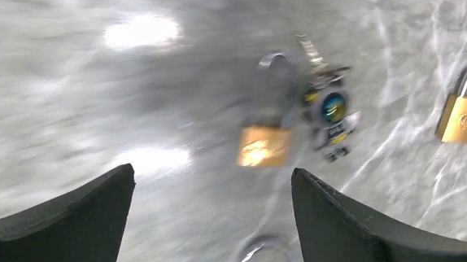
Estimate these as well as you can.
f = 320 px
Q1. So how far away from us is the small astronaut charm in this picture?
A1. About 187 millimeters

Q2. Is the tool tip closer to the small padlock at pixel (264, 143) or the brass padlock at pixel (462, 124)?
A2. The small padlock

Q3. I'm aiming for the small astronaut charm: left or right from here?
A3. Right

